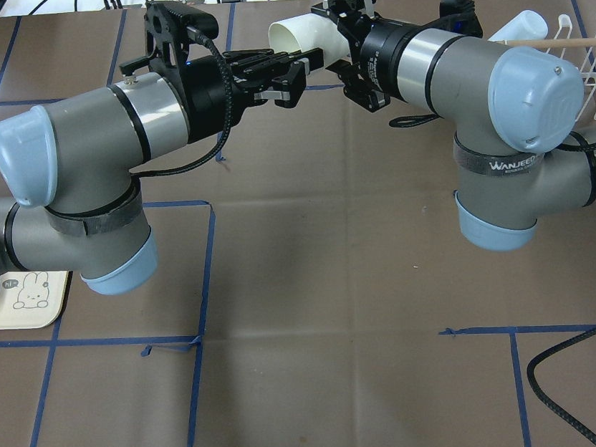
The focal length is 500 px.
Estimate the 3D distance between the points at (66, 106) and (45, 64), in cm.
77.5
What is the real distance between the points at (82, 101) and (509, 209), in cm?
38.3
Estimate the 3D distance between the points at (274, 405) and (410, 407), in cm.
20.2
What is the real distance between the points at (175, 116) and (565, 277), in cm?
65.2
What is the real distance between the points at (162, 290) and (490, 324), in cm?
53.4
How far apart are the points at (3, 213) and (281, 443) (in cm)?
48.3
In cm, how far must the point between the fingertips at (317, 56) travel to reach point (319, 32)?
2.6
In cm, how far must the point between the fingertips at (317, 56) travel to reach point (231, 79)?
13.6
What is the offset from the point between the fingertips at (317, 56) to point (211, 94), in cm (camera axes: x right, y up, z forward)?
-9.5, -6.9, -10.9
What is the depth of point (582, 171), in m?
0.451
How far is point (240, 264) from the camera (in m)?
0.842
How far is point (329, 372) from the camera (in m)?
0.766
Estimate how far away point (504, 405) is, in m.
0.735
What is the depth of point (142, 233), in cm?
48.8
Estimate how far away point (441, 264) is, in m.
0.828
